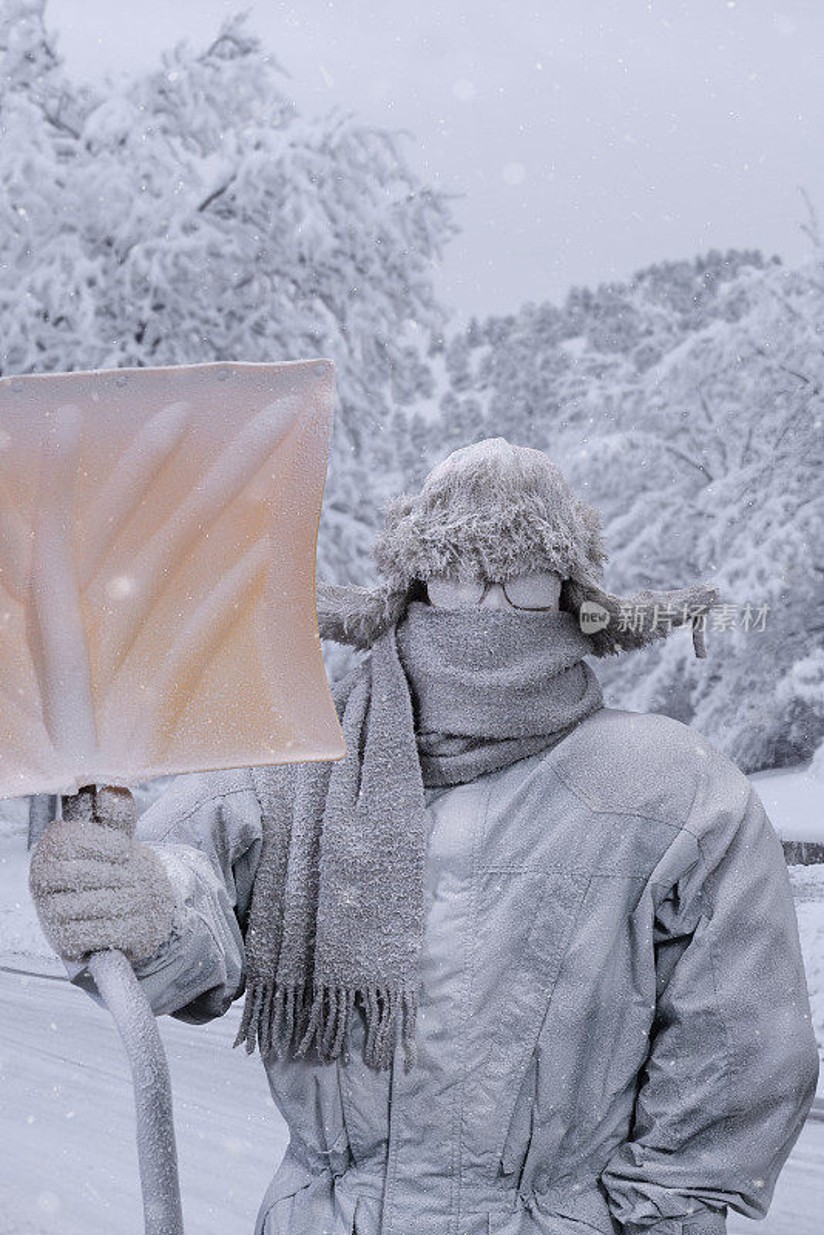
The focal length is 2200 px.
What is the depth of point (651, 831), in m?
2.32
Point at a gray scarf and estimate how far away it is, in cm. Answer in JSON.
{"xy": [378, 814], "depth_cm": 228.8}
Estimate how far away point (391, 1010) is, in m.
2.24
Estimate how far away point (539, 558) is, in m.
2.37
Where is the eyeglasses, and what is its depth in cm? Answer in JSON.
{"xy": [513, 590], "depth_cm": 239.1}
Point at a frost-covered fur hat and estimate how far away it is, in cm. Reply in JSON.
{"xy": [502, 545], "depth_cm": 234.1}
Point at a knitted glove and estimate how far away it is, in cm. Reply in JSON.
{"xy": [101, 880], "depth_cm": 186.7}
